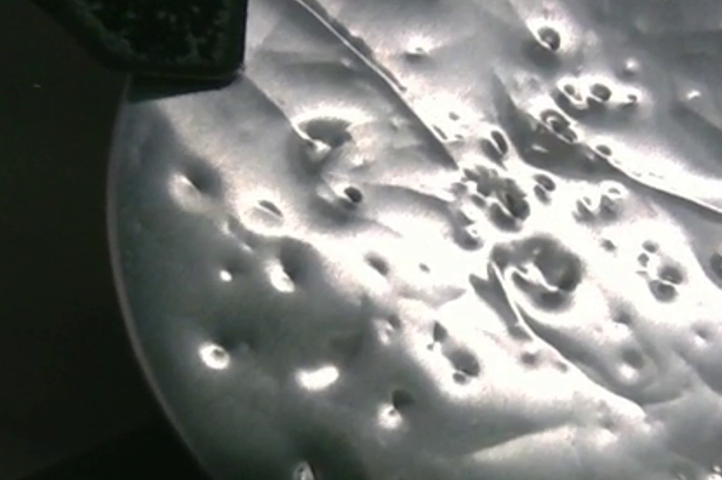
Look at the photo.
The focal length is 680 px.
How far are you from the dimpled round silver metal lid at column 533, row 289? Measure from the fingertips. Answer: 3.5 inches
